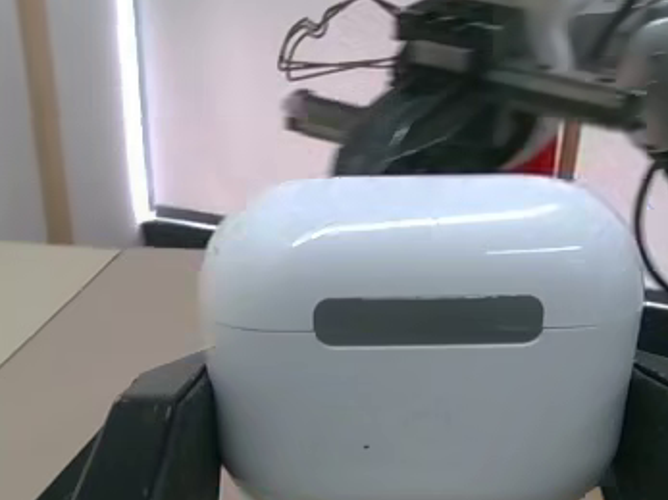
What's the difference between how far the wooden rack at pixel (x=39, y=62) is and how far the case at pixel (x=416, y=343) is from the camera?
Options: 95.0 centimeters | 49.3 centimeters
95.0 centimeters
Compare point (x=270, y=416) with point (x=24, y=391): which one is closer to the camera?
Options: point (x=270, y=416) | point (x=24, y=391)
point (x=270, y=416)
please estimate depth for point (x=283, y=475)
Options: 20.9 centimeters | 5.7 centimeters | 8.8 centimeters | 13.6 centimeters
8.8 centimeters
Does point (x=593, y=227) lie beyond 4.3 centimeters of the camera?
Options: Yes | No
Yes
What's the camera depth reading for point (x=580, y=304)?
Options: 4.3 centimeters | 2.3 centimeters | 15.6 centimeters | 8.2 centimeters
8.2 centimeters
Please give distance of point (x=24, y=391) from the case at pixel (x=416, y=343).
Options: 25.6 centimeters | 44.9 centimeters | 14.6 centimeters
44.9 centimeters
